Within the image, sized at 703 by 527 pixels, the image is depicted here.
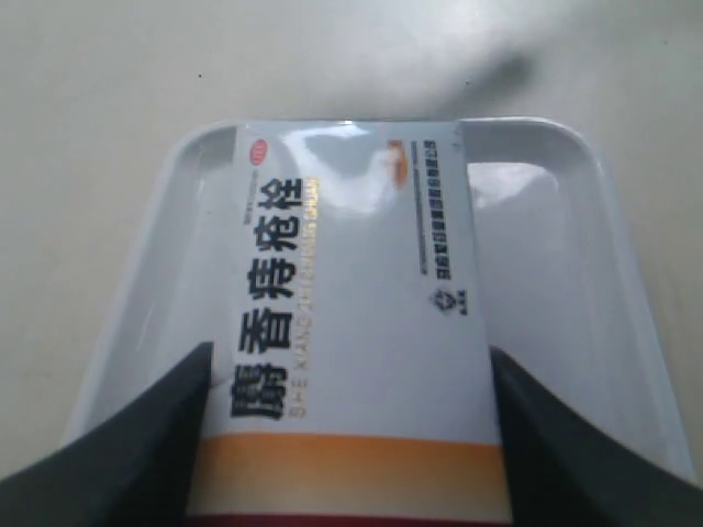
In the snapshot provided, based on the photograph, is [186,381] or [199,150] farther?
[199,150]

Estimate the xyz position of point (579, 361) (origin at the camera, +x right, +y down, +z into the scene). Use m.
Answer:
(0.081, 0.043, 0.192)

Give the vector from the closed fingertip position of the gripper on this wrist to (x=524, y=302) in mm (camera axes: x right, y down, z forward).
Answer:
(65, -8, 87)

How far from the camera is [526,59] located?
0.285 m

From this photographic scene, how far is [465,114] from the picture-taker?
0.266 meters

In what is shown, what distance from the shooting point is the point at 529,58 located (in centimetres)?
28.5

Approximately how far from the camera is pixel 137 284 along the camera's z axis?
0.222m

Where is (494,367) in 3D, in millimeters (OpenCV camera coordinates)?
(28, 25, 104)

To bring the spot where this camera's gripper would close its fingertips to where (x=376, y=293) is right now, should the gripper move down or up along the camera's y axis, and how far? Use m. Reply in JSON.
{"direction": "up", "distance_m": 0.021}

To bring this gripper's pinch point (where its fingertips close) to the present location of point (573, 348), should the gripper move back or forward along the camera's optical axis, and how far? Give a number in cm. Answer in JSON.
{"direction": "forward", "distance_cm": 7.5}

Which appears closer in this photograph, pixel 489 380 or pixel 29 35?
pixel 489 380

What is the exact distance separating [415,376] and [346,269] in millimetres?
24

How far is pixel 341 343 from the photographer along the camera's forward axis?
0.323 ft

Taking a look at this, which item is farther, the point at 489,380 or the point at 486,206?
the point at 486,206

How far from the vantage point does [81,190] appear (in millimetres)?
260

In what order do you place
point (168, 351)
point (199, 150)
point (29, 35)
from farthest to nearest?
point (29, 35), point (199, 150), point (168, 351)

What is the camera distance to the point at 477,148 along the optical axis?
0.248 metres

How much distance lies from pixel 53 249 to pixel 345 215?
0.607 feet

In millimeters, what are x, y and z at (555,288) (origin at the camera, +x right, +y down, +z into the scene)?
(79, 19, 208)

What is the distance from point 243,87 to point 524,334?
0.629ft

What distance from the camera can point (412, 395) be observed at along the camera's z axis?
9.4 cm

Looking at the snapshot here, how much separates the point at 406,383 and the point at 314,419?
0.056ft

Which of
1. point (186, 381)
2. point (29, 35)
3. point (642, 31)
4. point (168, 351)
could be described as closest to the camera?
point (186, 381)

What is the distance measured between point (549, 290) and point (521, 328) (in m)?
0.020

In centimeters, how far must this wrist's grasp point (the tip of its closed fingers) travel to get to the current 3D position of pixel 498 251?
11.9

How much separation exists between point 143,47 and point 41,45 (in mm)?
67

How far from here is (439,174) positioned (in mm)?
117
